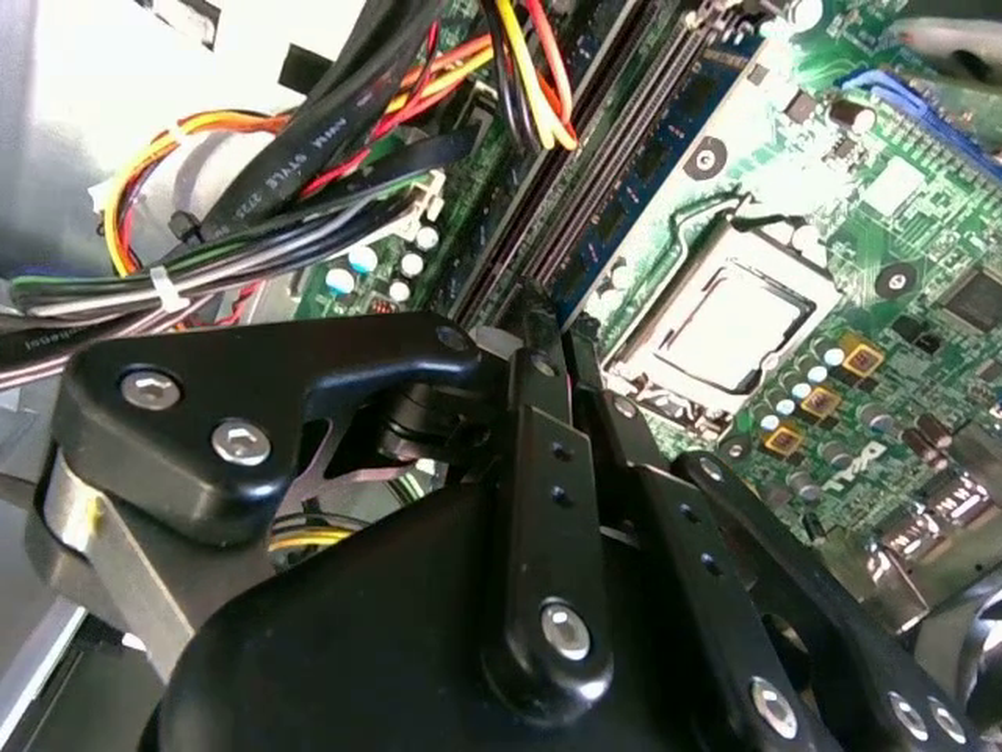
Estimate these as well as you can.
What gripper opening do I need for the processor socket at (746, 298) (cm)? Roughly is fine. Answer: about 6 centimeters
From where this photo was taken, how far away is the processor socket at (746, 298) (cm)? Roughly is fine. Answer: about 18 centimeters
